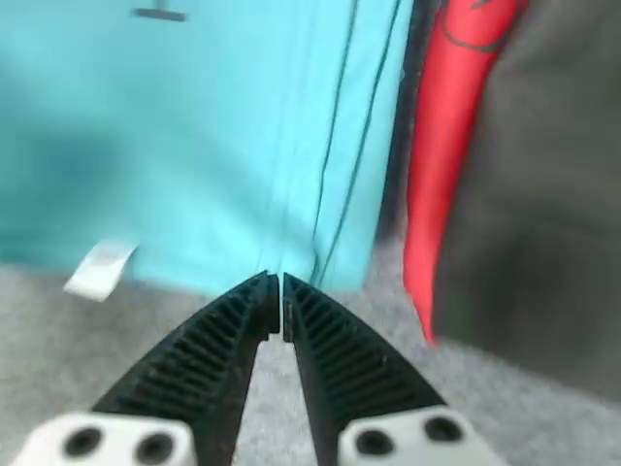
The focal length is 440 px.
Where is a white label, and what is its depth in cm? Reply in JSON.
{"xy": [95, 279], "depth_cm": 18.4}
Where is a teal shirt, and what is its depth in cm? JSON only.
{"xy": [214, 135], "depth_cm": 15.7}
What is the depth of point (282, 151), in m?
0.157
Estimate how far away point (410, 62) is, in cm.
14.8
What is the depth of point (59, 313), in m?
0.193
